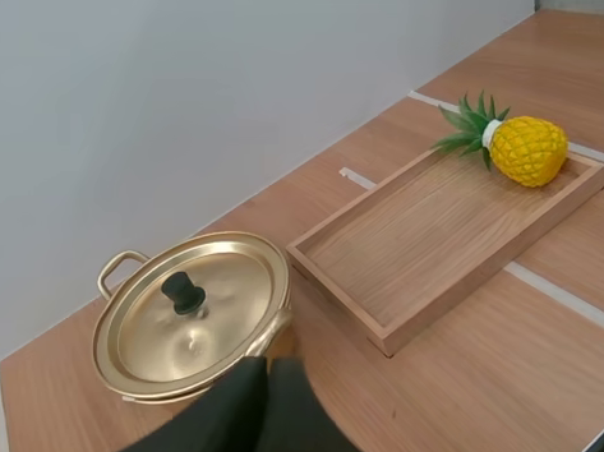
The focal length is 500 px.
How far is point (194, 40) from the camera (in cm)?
50.2
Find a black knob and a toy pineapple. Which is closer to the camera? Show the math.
Black knob: at (185, 295), depth ≈ 38.5 cm
Toy pineapple: at (526, 147), depth ≈ 43.7 cm
Depths: 38.5 < 43.7
Closer: black knob
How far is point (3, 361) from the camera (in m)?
0.543
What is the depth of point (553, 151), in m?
0.432
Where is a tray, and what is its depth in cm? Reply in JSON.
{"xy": [401, 256], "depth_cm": 46.2}
